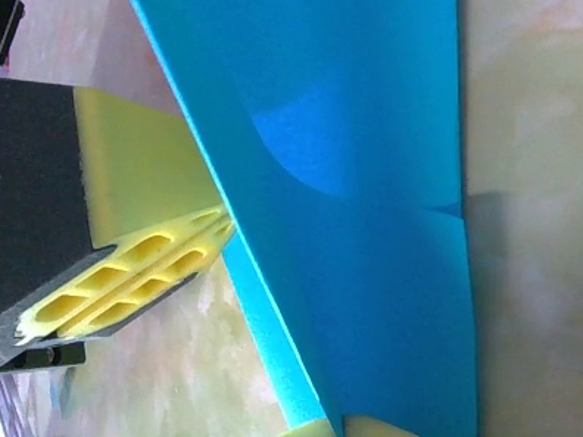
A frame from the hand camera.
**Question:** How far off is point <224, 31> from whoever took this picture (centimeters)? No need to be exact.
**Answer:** about 8 cm

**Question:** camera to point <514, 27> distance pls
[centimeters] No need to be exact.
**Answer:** about 8 cm

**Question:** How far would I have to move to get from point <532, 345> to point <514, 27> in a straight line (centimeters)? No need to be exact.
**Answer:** about 4 cm

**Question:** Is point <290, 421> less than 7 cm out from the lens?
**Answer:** no

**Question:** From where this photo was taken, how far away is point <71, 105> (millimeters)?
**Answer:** about 120 mm

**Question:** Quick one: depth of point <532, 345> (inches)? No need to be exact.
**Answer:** about 3 in

